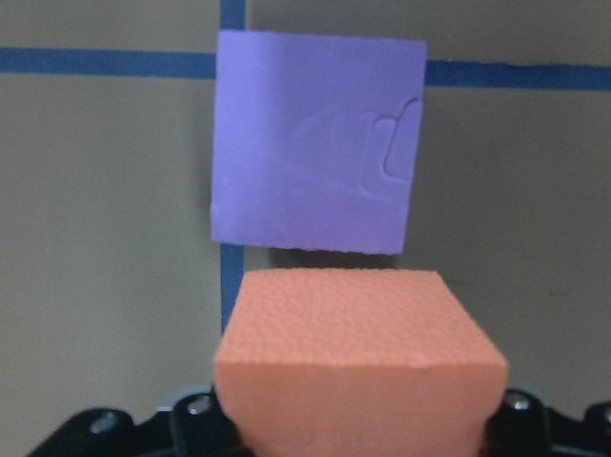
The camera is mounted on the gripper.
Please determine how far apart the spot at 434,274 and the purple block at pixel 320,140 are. 53 millimetres
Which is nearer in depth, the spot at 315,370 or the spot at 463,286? the spot at 315,370
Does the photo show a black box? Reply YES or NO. NO
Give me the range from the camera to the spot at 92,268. 217 millimetres
